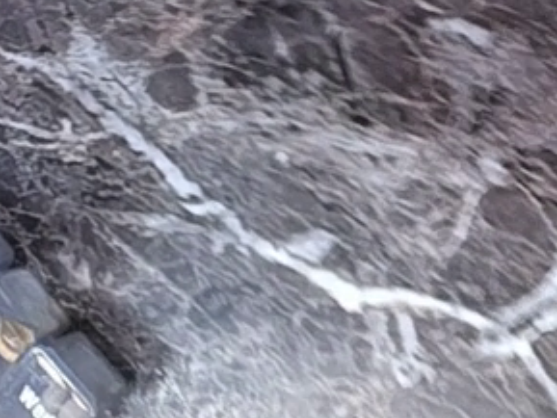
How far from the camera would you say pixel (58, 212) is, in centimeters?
20.0cm

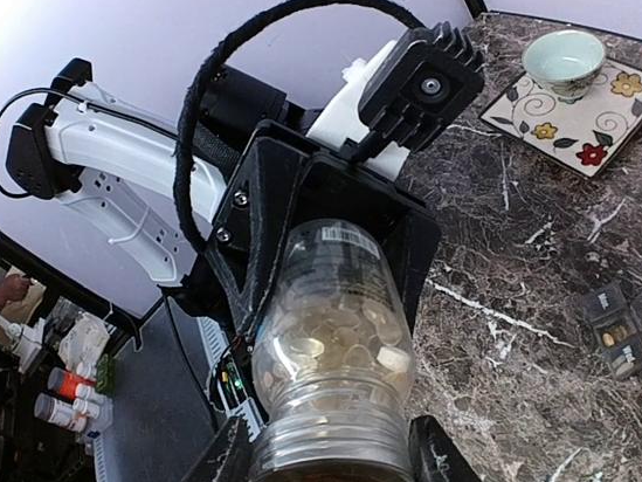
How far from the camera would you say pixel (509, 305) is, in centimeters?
38.1cm

